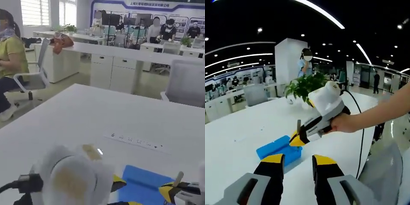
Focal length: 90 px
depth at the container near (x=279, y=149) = 37.2 cm
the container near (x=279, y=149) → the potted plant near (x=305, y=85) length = 52.0 cm
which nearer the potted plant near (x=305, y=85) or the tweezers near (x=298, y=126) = the tweezers
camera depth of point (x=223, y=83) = 328.4 cm
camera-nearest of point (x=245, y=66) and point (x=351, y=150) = point (x=351, y=150)
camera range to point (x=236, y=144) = 35.6 cm
